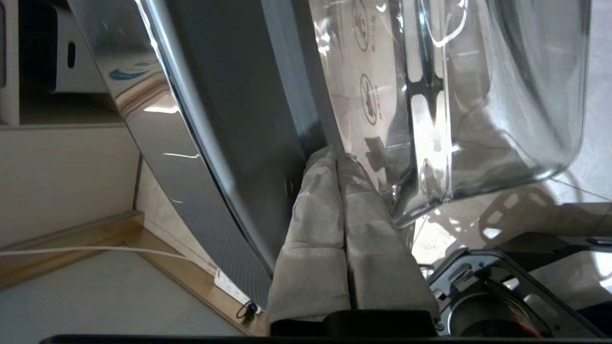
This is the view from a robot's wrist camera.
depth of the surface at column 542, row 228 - 72 cm
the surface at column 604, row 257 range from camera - 50 cm
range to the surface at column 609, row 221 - 64 cm
